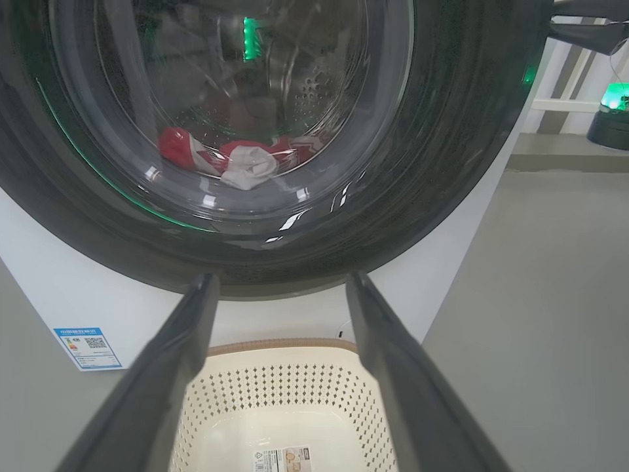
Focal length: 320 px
Operator: Which object has the greater depth, the surface at <240, 413> or the surface at <307, 193>?
A: the surface at <307, 193> B: the surface at <240, 413>
Robot: B
Operator: Does the surface at <21, 132> appear closer to the camera than the surface at <506, 445> in this picture?
A: No B: Yes
Robot: B
Operator: At what distance from the camera does the surface at <576, 438> appear?
A: 81.3 centimetres B: 132.5 centimetres C: 216.0 centimetres D: 49.9 centimetres
Robot: D
